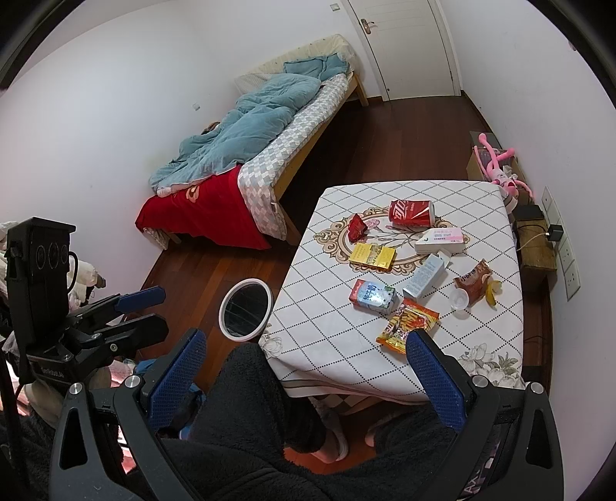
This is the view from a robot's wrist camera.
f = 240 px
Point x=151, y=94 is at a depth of 1.52 m.
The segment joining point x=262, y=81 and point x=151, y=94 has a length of 1.33 m.
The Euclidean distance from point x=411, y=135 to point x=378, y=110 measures 0.75 m.
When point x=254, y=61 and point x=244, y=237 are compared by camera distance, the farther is point x=254, y=61.
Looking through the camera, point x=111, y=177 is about 1.40 m away.
